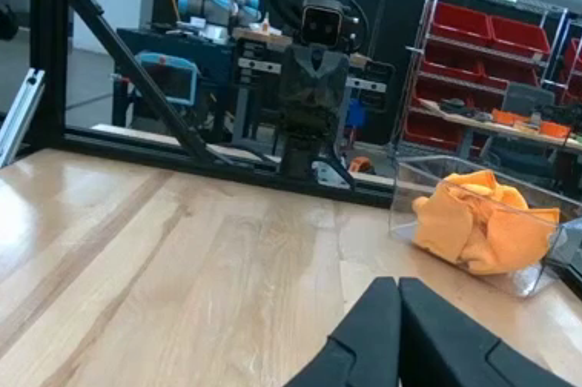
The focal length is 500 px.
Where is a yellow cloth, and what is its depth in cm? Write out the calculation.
Pixel: (481, 229)
Edges: (432, 196), (543, 256)
Apparent size = sqrt((543 - 432)^2 + (256 - 196)^2) = 126 px
Actual size: about 14.5 cm
Depth = focal length * actual size / apparent size = 500 * 14.5 / 126 = 57.5 cm
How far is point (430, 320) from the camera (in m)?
0.083
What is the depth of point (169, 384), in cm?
32.7
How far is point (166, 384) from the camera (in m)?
0.327
